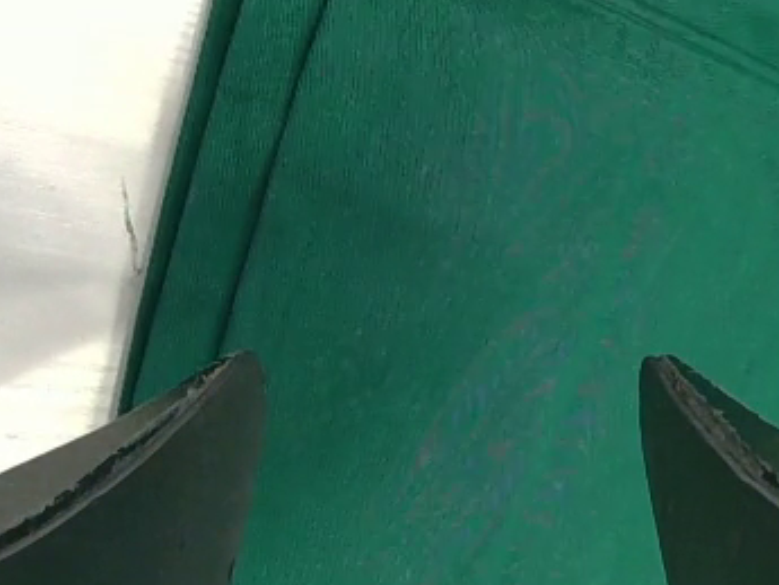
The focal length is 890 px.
Query: Report fingertip-to-green cloth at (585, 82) range. Measure in cm. Digits only.
Result: 8.1
